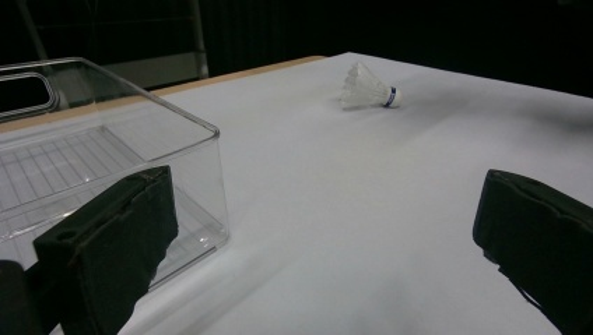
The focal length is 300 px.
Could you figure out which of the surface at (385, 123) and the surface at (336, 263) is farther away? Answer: surface at (385, 123)
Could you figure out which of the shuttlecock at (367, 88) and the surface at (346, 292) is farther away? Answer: shuttlecock at (367, 88)
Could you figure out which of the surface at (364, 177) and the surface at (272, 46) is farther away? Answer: surface at (272, 46)
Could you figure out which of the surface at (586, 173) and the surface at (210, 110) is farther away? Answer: surface at (210, 110)
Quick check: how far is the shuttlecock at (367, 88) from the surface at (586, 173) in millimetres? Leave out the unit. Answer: 236
